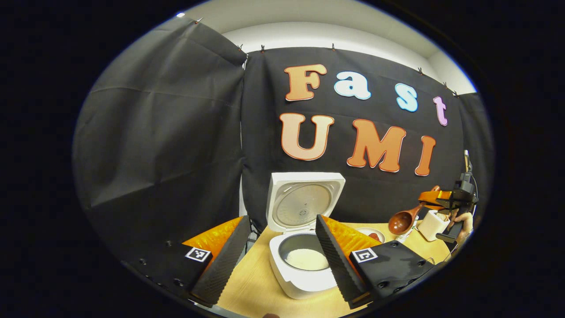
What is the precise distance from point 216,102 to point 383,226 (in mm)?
1270

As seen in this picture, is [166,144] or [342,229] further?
[166,144]

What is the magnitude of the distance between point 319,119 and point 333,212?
0.659 m

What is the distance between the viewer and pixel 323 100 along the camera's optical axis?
76.8 cm

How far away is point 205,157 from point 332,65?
101.9 centimetres

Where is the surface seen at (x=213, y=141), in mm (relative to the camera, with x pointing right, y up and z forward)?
(-364, 106, 672)

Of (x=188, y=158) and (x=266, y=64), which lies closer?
(x=188, y=158)

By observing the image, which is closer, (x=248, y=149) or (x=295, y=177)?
(x=295, y=177)

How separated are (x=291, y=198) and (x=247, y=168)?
0.632 metres

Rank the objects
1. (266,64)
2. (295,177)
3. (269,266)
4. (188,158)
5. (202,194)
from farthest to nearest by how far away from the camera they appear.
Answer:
(266,64), (202,194), (188,158), (269,266), (295,177)

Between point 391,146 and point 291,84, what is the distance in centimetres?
77.8

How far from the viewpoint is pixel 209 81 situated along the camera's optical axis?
58.3cm

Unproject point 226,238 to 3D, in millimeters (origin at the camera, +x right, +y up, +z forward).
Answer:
(-48, -76, 94)

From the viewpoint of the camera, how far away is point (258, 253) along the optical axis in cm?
45.0

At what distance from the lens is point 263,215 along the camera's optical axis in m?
0.994

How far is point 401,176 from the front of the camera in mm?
644

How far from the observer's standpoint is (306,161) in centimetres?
84.4

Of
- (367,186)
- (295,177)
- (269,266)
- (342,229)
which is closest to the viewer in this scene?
(342,229)

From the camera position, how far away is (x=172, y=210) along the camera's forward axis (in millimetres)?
423

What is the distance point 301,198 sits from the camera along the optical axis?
0.376 m

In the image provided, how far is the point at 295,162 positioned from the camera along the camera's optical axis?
0.867 m

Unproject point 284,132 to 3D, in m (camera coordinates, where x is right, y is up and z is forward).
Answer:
(0.013, 0.189, 0.866)

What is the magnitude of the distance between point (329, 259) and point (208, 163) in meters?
0.704
